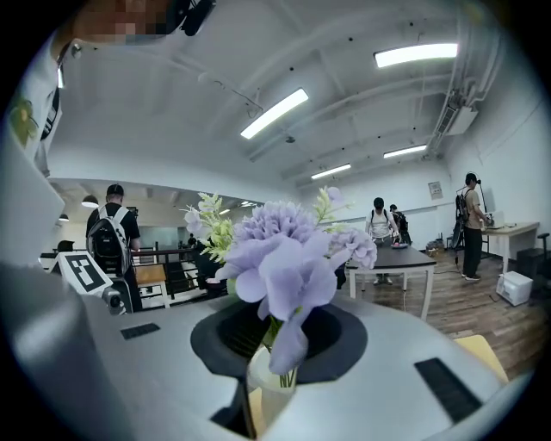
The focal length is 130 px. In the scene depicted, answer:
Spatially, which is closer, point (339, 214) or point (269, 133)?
point (269, 133)

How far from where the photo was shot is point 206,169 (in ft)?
9.080

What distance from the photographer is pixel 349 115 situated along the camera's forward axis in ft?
7.233

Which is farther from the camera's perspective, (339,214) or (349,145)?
(339,214)

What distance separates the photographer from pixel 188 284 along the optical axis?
240.0cm

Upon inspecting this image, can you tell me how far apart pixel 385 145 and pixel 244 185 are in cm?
469.1

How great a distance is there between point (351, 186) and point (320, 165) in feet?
5.117

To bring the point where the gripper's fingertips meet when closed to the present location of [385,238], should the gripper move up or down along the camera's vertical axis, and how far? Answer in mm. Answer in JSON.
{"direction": "down", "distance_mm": 224}

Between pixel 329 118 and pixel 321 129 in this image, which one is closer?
pixel 329 118

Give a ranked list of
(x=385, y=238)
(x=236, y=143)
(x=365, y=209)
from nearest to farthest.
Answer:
(x=385, y=238)
(x=236, y=143)
(x=365, y=209)

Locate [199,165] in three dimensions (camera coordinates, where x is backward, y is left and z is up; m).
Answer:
(-2.637, 1.824, 1.349)

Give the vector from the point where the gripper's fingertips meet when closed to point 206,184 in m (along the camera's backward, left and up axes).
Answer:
(-2.620, 1.635, 0.947)

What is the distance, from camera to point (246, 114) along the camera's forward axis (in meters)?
2.410

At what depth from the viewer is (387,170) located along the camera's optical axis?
386.2 centimetres

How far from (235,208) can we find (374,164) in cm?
651.0

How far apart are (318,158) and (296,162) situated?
29.86 inches

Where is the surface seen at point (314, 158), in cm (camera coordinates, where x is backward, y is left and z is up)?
(-407.5, -127.1, 222.9)

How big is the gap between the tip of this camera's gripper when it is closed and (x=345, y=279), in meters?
2.057

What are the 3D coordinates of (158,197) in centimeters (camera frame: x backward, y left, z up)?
(-525.7, 607.3, 132.3)

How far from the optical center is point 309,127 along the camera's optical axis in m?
2.705

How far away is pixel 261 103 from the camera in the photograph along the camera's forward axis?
7.211 feet

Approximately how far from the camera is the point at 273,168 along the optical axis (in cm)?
467.3

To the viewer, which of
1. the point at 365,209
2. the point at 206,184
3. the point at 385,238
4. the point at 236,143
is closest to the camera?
the point at 385,238

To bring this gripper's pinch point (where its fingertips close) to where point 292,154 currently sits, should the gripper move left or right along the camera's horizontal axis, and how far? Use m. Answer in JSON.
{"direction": "right", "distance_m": 0.494}

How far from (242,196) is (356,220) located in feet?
14.246

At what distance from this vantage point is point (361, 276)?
9.003ft

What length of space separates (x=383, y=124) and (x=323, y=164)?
2.360 m
